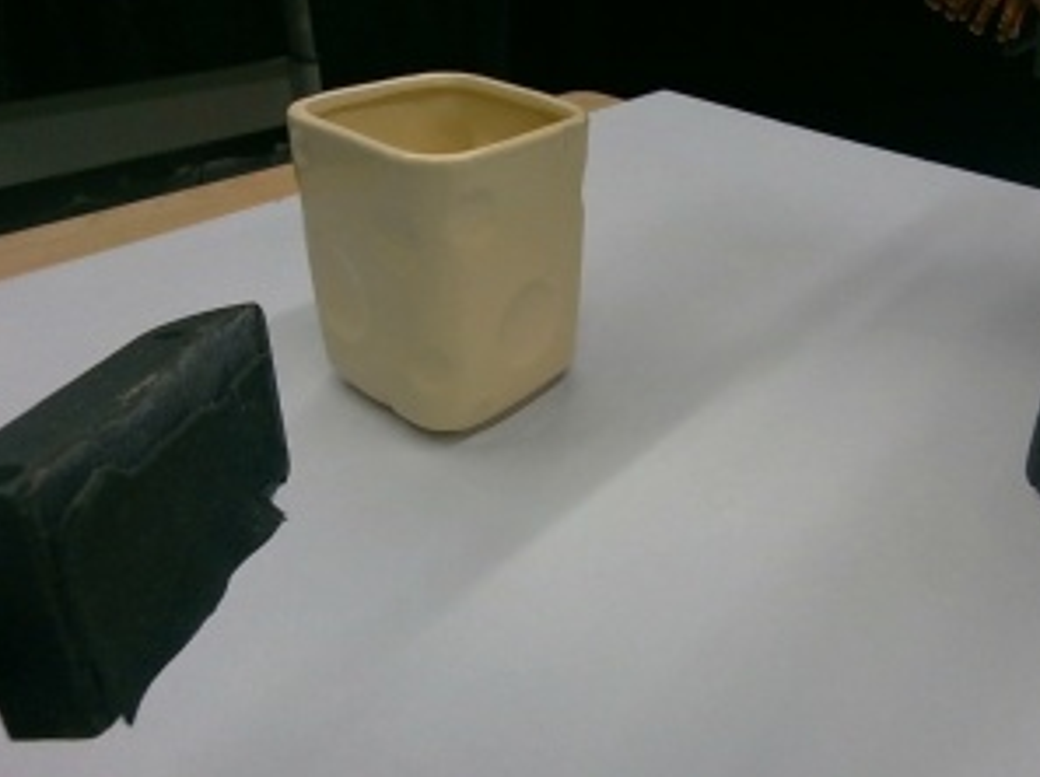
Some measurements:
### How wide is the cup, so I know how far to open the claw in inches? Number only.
3.8

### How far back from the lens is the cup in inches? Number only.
8.7

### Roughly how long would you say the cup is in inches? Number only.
5.4

